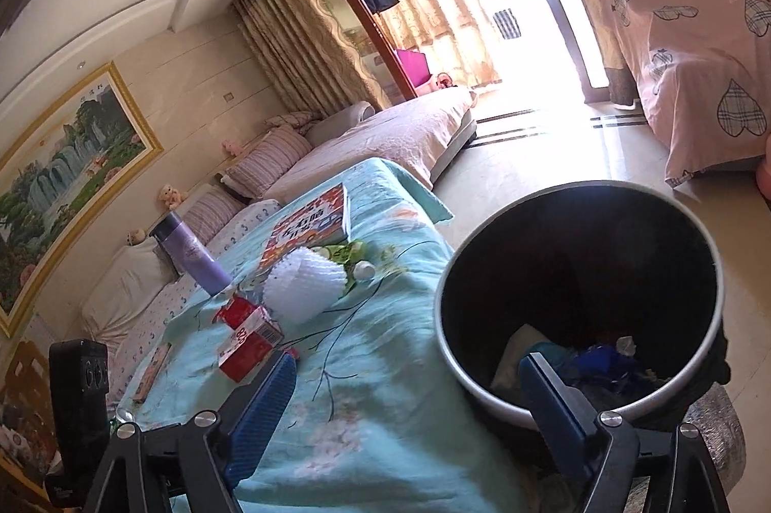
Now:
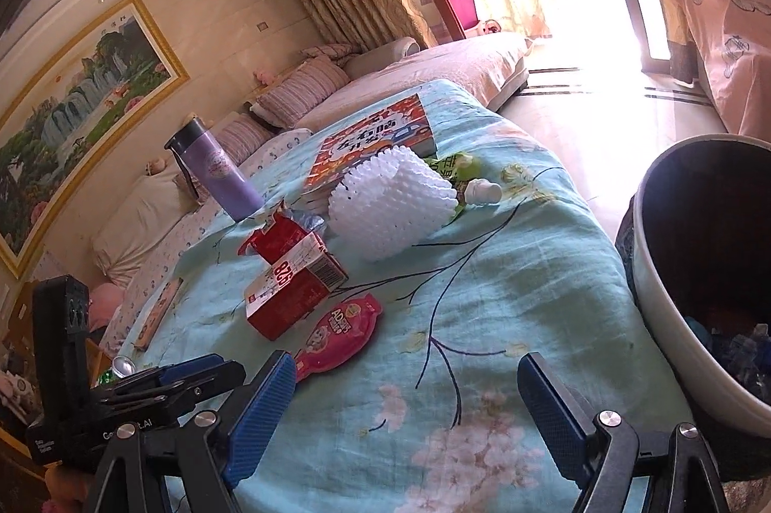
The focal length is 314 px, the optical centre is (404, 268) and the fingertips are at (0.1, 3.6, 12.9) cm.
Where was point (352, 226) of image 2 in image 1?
[279, 303]
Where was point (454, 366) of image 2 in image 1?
[332, 385]
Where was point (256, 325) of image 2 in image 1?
[226, 372]
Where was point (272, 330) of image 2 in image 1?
[237, 375]
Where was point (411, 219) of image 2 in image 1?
[313, 296]
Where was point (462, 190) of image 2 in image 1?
[353, 270]
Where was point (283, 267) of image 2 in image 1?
[241, 331]
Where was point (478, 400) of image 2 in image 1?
[341, 405]
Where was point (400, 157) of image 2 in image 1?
[302, 256]
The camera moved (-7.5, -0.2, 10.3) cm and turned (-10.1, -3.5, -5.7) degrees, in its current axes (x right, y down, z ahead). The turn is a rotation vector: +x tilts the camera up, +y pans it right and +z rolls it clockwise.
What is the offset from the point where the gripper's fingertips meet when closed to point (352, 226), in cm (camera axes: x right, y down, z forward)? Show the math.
Match in image 1: (279, 303)
Lens distortion: too large to triangulate
Estimated depth: about 20.4 cm
Right of the camera = (x - centre x) * depth / focal length = (352 - 404) * 20.4 / 314 = -3.4 cm
Down from the camera = (y - centre y) * depth / focal length = (226 - 268) * 20.4 / 314 = -2.7 cm
Offset = (right, down, depth) - fingertips = (-3.4, -2.7, 20.4) - (0.1, 3.6, 12.9) = (-3.5, -6.3, 7.5) cm
Between the fingers? no
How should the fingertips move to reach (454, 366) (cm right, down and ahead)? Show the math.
Match in image 1: (332, 385)
Lens distortion: too large to triangulate
Estimated depth: about 15.1 cm
Right of the camera: about 2.5 cm
Down from the camera: about 4.9 cm
Offset = (right, down, depth) - fingertips = (2.5, 4.9, 15.1) - (0.1, 3.6, 12.9) = (2.4, 1.3, 2.2) cm
Between the fingers? no
